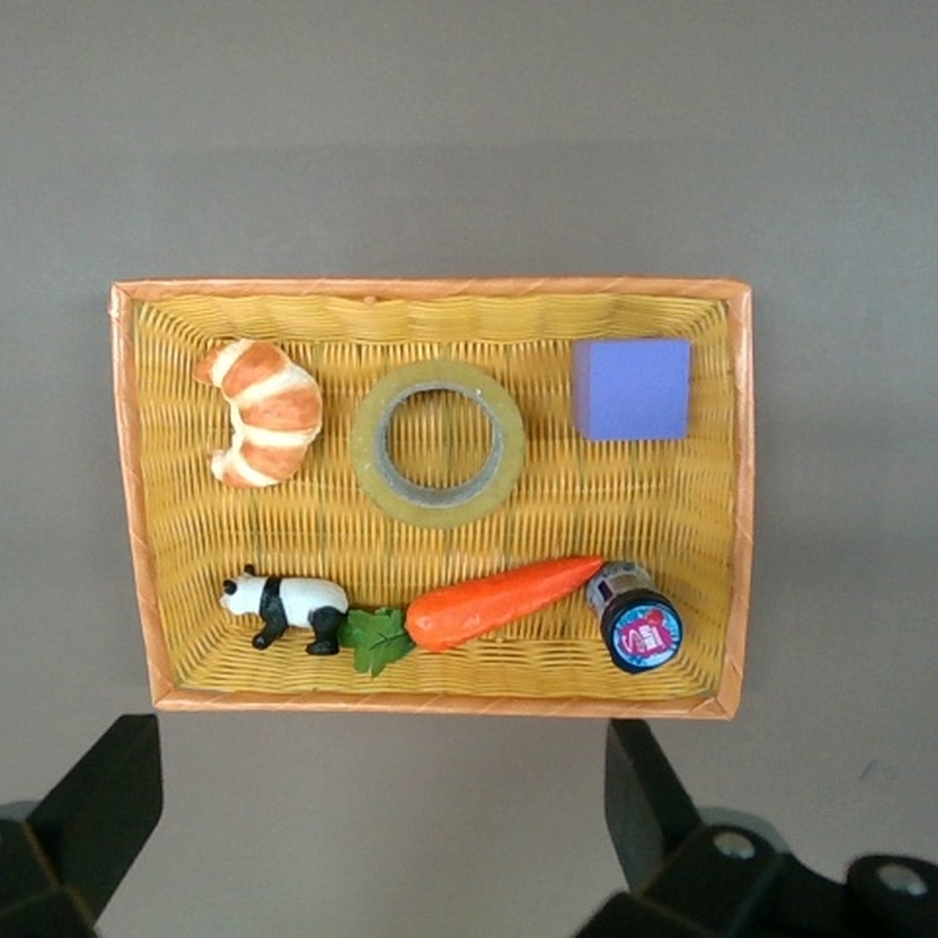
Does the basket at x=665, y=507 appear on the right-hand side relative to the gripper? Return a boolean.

true

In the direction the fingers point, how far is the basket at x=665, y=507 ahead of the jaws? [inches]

Around 14.6 in forward.

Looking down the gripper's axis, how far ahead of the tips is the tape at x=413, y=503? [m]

Still 0.333 m.

